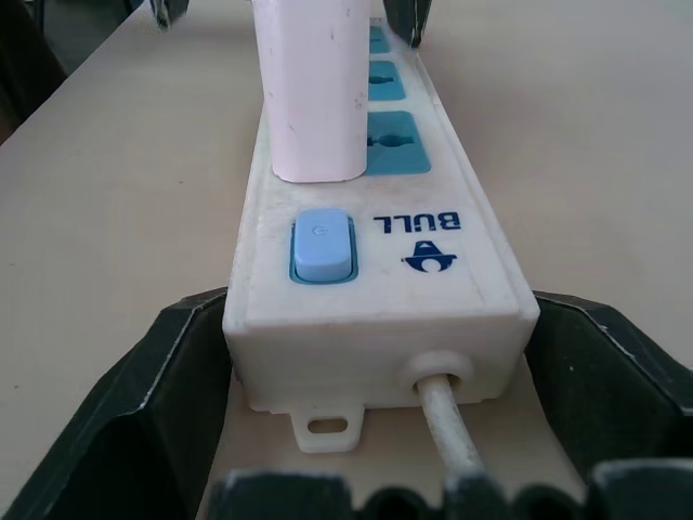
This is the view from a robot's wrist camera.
* **measured depth of point <381, 202>:** 96 mm.
* **point <396, 317> depth estimate:** 73 mm.
* **point <504, 262> z distance from camera:** 82 mm.
* **point <29, 143> observed depth:** 176 mm.
* **point <504, 262> distance from point <29, 143>:** 193 mm.
